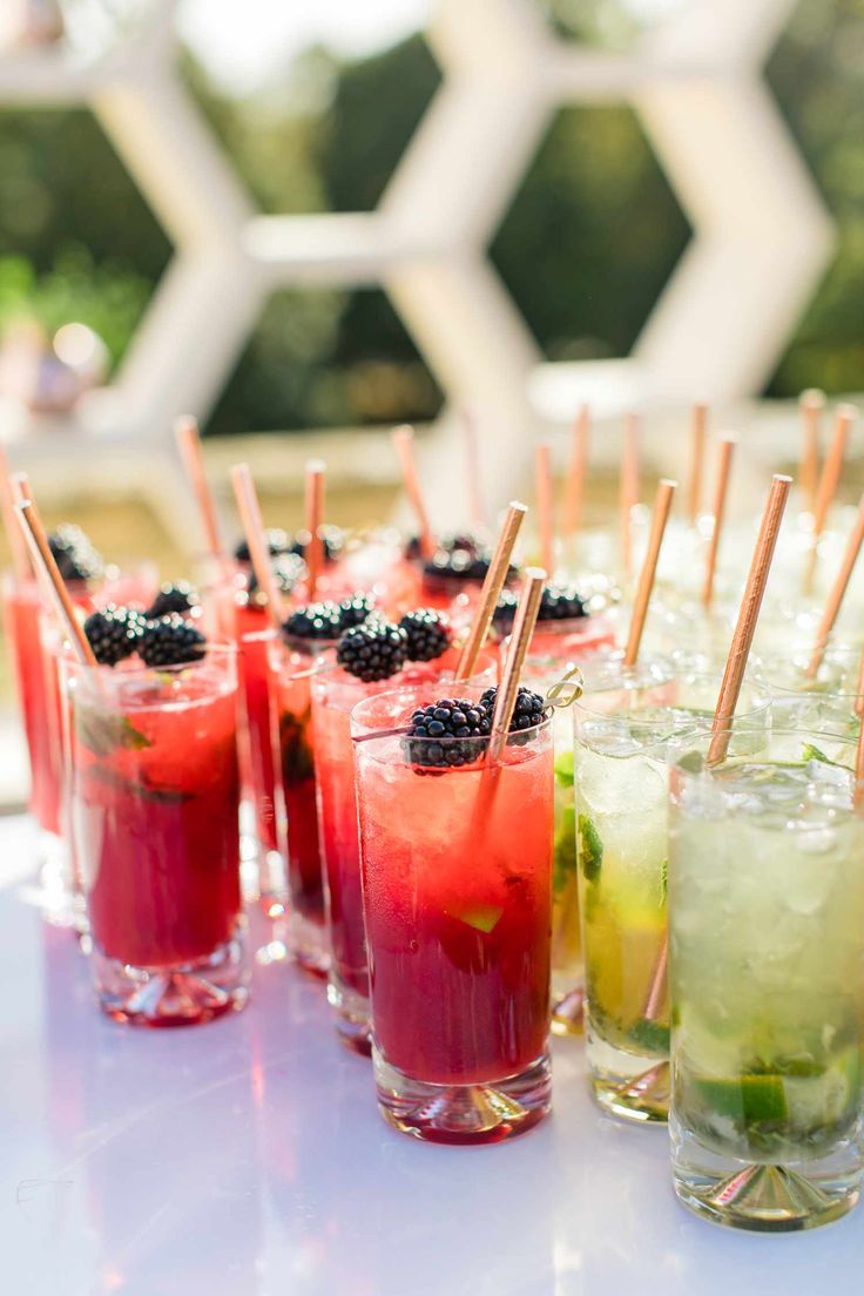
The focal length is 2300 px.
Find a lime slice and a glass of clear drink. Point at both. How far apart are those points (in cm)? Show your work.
Lime slice: pixel (746, 1098), depth ~ 70.0 cm
Glass of clear drink: pixel (633, 868), depth ~ 75.7 cm
Difference across the image ~ 7.1 cm
Depth difference = 75.7 - 70.0 = 5.7 cm
Distance = sqrt(difference across the image**2 + depth difference**2) = sqrt(7.1**2 + 5.7**2) = 9.1 cm
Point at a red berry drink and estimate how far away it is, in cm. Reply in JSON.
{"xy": [458, 913], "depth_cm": 74.8}
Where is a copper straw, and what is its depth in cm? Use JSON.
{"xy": [748, 615], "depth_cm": 72.0}
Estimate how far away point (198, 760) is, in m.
0.85
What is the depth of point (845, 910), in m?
0.70
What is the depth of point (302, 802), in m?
0.88
